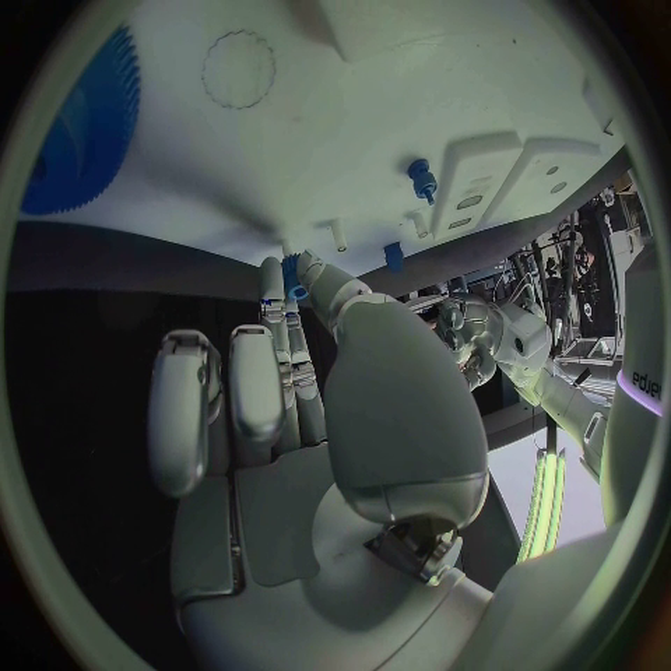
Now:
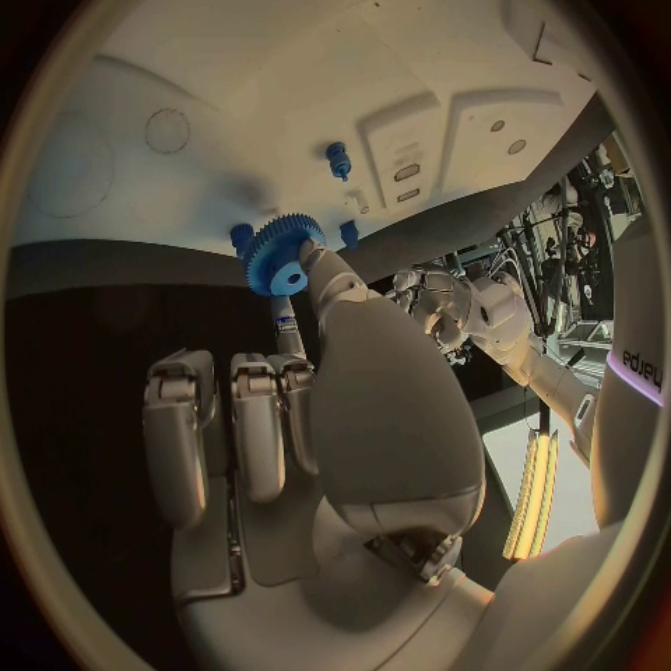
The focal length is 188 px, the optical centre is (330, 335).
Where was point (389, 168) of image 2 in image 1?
[458, 196]
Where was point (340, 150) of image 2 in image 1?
[425, 168]
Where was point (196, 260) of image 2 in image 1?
[221, 270]
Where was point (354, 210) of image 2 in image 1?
[409, 232]
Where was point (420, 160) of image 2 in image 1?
[485, 192]
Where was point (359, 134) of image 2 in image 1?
[446, 157]
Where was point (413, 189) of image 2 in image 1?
[466, 217]
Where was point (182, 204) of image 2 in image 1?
[227, 194]
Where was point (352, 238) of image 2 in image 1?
[397, 259]
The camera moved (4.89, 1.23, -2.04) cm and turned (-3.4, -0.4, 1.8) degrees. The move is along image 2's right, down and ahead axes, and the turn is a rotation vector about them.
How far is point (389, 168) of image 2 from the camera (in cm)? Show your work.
Same point in image 1: (458, 196)
Lens distortion: too large to triangulate
Depth by eye ≈ 12.4 cm
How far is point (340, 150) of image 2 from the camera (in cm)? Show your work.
Same point in image 1: (425, 168)
Lens distortion: too large to triangulate
Depth by eye ≈ 10.2 cm
